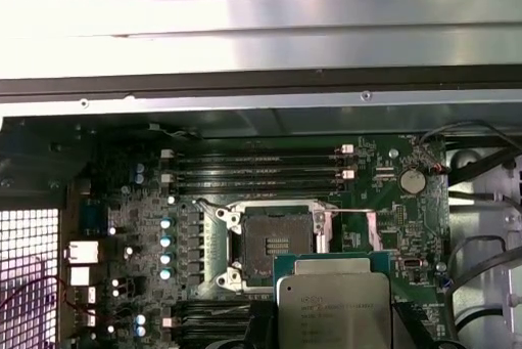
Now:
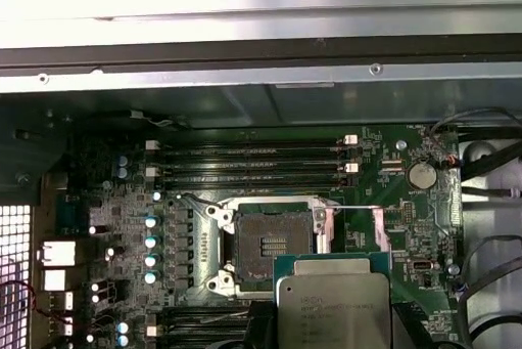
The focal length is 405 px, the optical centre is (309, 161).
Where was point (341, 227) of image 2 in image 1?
[339, 228]
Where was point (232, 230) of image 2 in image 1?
[239, 231]
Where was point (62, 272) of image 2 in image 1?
[87, 269]
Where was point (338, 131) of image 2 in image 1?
[336, 140]
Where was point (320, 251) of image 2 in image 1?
[319, 250]
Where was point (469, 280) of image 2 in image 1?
[454, 276]
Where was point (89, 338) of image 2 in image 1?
[110, 328]
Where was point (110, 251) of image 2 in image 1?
[129, 250]
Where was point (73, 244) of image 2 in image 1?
[96, 243]
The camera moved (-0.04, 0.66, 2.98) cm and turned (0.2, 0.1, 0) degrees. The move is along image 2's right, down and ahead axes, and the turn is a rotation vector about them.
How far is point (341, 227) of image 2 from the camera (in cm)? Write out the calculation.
Same point in image 1: (339, 228)
Lens distortion: small
Without the rotation = (339, 228) rotated by (-0.2, -0.1, 0) degrees = (338, 229)
Parallax in x = 338 - 341 = -3 px, too small to triangulate
Depth: about 30.6 cm
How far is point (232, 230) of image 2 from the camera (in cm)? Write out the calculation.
Same point in image 1: (239, 231)
Lens distortion: small
Without the rotation = (239, 231) rotated by (-0.2, -0.1, 0) degrees = (238, 232)
Parallax in x = 238 - 232 = 6 px, too small to triangulate
Depth: about 30.5 cm
